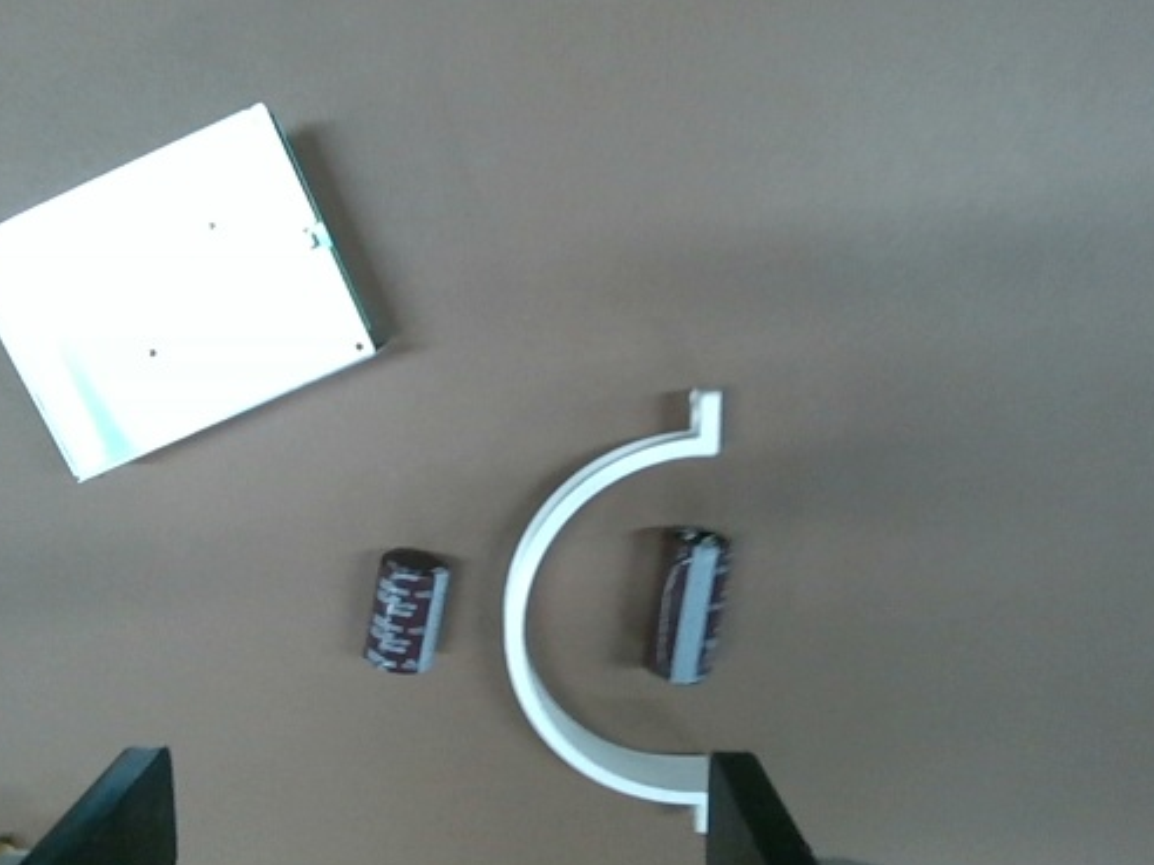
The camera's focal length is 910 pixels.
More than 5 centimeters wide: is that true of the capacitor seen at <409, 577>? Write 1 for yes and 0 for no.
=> 0
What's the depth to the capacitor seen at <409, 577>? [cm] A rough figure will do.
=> 38 centimeters
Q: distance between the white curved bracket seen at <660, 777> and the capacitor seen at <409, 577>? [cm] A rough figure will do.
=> 15 centimeters
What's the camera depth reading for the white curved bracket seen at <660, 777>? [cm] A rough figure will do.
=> 41 centimeters
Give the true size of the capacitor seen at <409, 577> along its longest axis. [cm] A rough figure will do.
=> 5 centimeters
